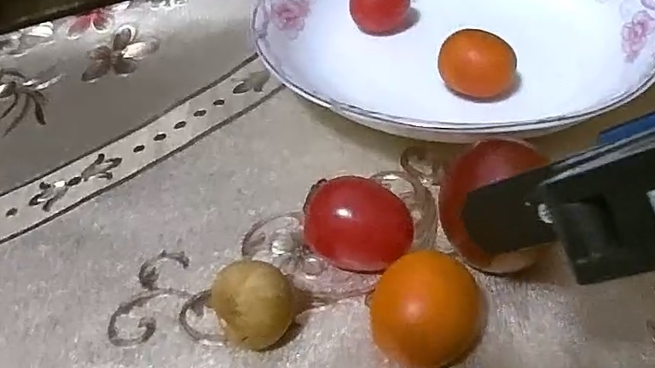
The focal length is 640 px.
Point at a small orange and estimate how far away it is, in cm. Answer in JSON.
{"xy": [478, 62], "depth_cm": 23.9}
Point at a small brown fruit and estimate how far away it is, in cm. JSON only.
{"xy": [251, 301], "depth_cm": 17.7}
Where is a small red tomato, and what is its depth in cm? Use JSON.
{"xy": [378, 2], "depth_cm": 27.3}
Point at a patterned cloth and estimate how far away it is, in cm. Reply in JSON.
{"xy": [29, 336], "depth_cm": 18.9}
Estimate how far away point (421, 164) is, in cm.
24.2
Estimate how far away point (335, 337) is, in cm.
19.3
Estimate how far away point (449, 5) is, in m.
0.304
